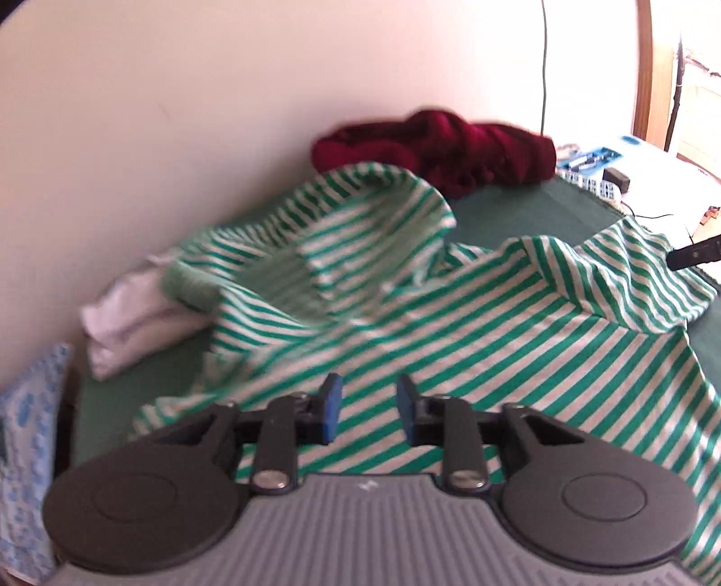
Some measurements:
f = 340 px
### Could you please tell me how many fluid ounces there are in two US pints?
There are 32 US fluid ounces in two US pints.

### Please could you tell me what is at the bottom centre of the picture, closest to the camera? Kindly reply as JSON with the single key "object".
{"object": "robot gripper"}

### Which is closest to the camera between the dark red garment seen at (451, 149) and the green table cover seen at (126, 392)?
green table cover

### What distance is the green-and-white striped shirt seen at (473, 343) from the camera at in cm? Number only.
26.9

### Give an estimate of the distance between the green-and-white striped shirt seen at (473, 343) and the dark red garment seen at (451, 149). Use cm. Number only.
26.4

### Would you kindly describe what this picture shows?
A robot gripper is held in front of a dark green surface on which a striped garment is spread out, with other crumpled fabrics and some small items near a pale wall.

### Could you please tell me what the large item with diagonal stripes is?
It is a green-and-white striped garment that looks like a long-sleeved shirt.

